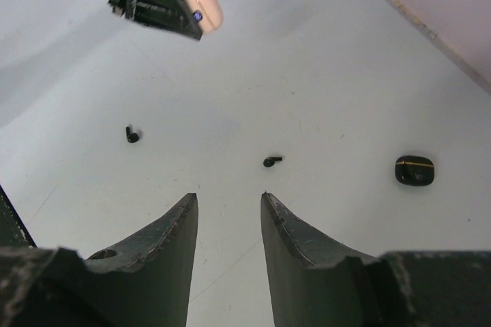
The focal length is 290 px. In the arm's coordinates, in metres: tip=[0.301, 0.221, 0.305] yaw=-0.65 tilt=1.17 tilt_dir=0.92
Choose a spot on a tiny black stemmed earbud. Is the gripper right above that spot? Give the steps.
Tiny black stemmed earbud: pixel (273, 161)
Spot straight below the gripper: (232, 231)
Error right in the picture ~ 0.062 m
Error up in the picture ~ 0.102 m
Picture right, in the arm's axes = (cos(yaw), sin(yaw)) = (cos(-0.65), sin(-0.65)) = (0.796, -0.605)
Picture up, in the arm's axes = (-sin(yaw), cos(yaw)) = (0.605, 0.796)
Move = error right * picture right + error up * picture up = 0.062 * (0.796, -0.605) + 0.102 * (0.605, 0.796) = (0.111, 0.044) m
New position = tip + move = (0.301, 0.221) + (0.111, 0.044) = (0.412, 0.265) m
Length of the move = sqrt(0.111**2 + 0.044**2) = 0.119 m
Lined up (within 0.02 m)? 0.119 >= 0.02, so no
